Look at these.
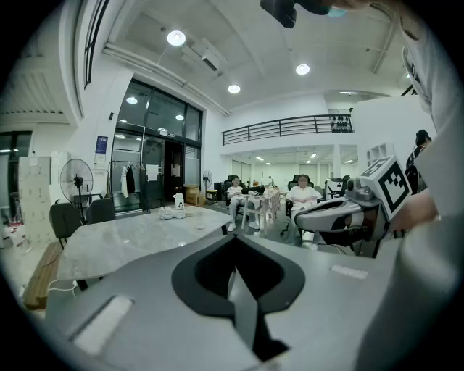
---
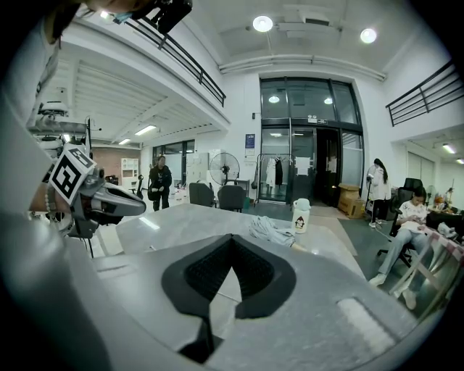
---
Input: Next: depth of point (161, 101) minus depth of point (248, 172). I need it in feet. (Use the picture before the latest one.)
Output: Looks like -16.5 ft.
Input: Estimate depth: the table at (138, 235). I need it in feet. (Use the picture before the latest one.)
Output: Somewhere near 1.6 ft.
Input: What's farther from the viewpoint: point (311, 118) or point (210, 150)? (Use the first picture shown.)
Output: Point (210, 150) is the farther one.
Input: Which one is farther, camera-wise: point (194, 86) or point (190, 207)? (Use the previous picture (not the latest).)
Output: Point (194, 86), it's more distant.
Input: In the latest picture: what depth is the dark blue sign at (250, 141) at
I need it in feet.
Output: Roughly 10.3 ft from the viewpoint.
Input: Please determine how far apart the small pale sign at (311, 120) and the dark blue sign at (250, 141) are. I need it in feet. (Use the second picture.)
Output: I'd say 6.6 ft.
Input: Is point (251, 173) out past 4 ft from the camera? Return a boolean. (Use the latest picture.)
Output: True
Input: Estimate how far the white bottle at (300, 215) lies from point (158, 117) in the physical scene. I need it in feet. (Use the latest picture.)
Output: 12.6 ft
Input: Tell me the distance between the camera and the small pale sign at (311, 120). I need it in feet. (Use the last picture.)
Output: 8.5 ft or so.
